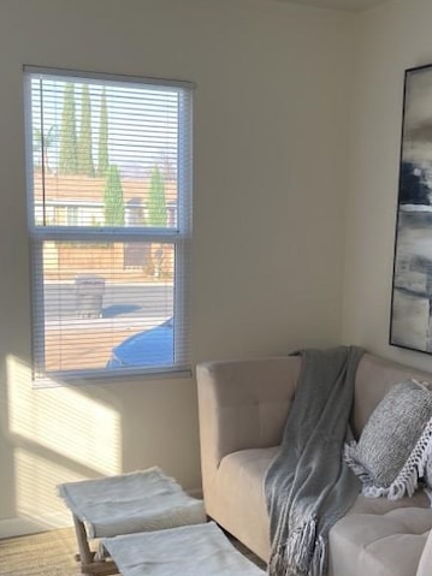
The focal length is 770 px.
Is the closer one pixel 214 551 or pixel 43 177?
pixel 214 551

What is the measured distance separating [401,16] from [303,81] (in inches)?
21.3

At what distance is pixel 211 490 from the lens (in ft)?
11.3

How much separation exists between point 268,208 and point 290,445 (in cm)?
121

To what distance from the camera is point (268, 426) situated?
3435mm

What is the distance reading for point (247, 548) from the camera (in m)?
3.33

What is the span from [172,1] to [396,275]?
1.61 m

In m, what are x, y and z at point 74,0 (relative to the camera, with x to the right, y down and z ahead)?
(-0.60, -1.21, 3.37)

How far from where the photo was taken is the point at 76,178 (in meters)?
3.45

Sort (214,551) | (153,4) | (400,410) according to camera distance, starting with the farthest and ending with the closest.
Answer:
(153,4)
(400,410)
(214,551)

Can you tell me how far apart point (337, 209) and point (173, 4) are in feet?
4.20

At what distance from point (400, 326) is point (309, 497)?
1.13 meters

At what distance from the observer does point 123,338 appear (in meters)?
3.61

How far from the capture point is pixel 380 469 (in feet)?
9.50

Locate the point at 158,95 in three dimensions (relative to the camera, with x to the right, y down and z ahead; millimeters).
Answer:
(-261, -872, 3583)

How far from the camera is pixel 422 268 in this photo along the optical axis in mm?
3442

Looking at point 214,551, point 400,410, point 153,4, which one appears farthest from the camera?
point 153,4

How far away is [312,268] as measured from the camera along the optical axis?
399 cm

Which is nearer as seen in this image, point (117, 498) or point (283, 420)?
point (117, 498)

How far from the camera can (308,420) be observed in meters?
3.41

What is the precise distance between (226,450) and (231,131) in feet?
4.93

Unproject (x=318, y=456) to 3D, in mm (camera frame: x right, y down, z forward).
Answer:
(418, 687, 3105)
